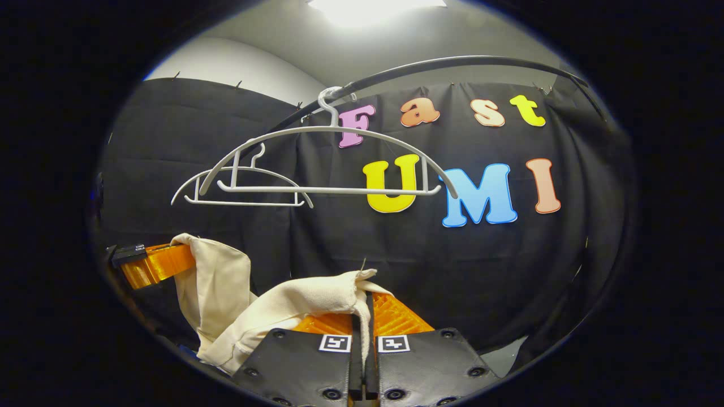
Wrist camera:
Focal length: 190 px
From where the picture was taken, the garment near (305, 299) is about 11 centimetres away.
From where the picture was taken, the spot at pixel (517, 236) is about 55 centimetres away.
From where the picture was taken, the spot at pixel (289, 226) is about 105 centimetres away.
